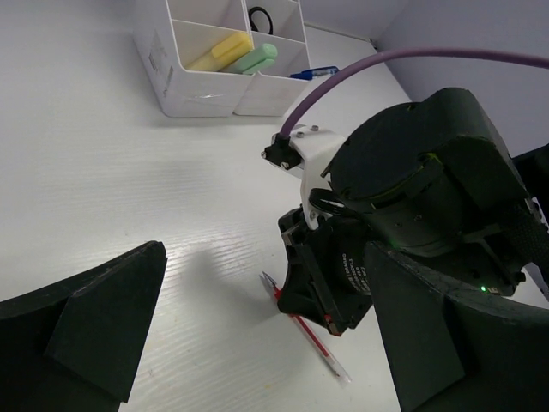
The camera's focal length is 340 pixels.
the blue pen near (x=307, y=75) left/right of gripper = right
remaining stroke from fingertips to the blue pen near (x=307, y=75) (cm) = 33.1
